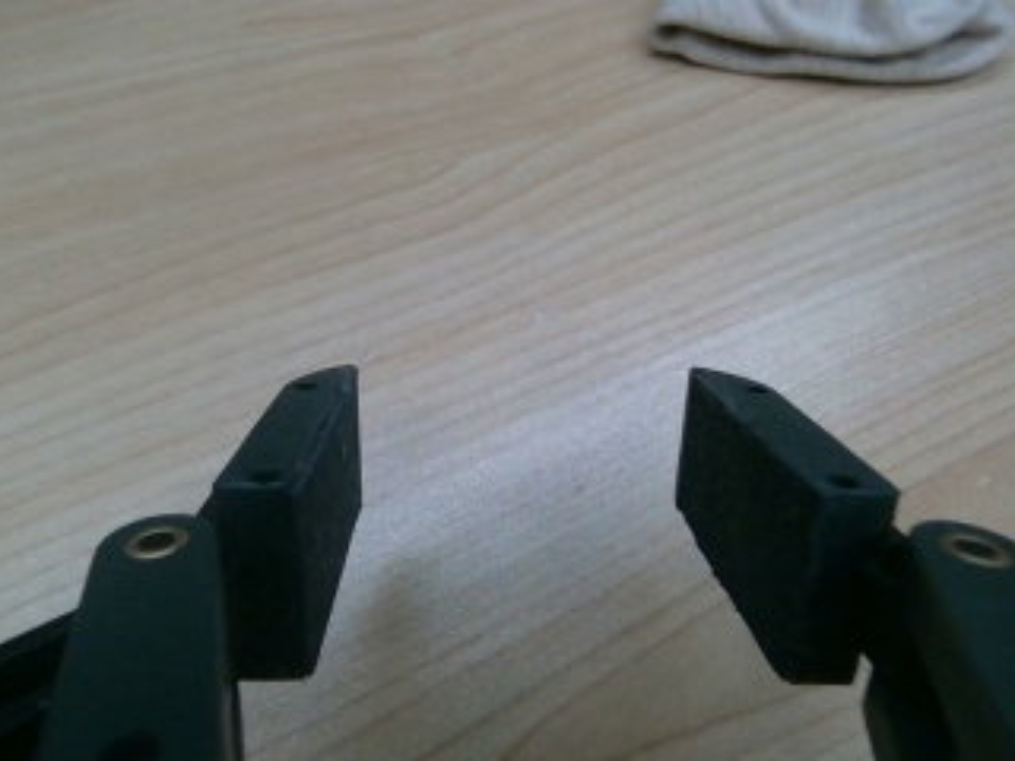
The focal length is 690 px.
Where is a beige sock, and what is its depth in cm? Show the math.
Pixel: (861, 39)
Opposite edges: (651, 41), (1010, 41)
Size in pixels = 1010 - 651 = 359 px
Real size ≈ 9.9 cm
Distance = focal length · real size / size in pixels = 690 · 9.9 / 359 = 19.0 cm
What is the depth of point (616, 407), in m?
0.14
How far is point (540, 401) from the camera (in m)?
0.14
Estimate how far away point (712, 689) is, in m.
0.11
